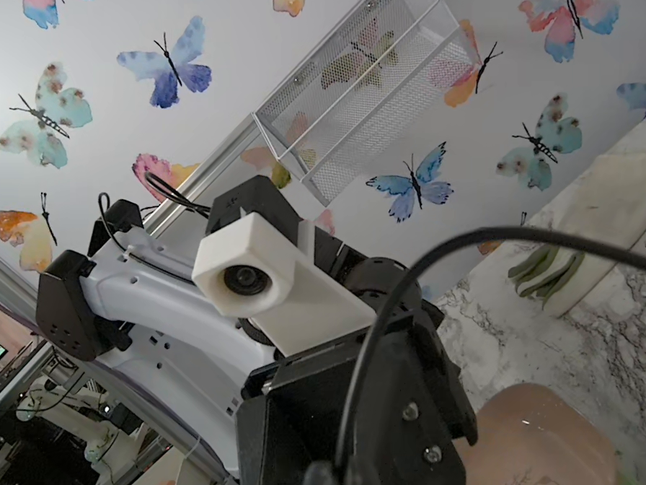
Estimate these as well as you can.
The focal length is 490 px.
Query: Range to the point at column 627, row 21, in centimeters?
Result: Around 71.0 centimeters.
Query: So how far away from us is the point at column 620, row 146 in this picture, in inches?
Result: Roughly 27.2 inches.
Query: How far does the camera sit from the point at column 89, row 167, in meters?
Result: It's 0.754 meters away.
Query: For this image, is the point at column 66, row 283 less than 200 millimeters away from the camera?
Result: nope
